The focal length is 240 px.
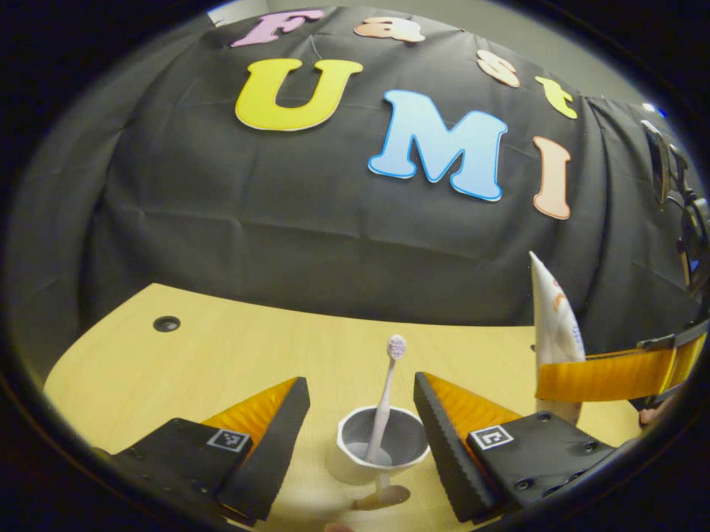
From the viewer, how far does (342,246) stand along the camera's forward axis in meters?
0.595

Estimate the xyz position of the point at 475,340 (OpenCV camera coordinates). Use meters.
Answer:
(0.303, 0.211, 0.518)

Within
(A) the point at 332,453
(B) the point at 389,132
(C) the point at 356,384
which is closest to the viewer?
(A) the point at 332,453

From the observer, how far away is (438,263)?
0.633 m

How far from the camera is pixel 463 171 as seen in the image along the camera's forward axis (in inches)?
22.27

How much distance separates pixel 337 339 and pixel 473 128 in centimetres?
73.1

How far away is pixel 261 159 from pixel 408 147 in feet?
1.207

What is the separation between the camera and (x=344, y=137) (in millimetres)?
507

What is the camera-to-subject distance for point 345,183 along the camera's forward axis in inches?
21.31

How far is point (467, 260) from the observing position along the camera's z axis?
0.643m

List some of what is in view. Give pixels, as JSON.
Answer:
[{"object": "white cup", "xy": [378, 447]}]

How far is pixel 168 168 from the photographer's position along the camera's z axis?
442mm

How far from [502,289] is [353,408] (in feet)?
2.105

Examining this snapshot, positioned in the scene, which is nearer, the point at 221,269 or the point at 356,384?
the point at 356,384

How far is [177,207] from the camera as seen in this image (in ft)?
1.613

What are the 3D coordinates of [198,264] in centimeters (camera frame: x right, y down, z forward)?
(-43.1, -0.8, 56.2)

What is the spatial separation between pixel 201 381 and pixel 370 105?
0.749 meters

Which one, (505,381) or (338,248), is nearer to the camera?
(505,381)
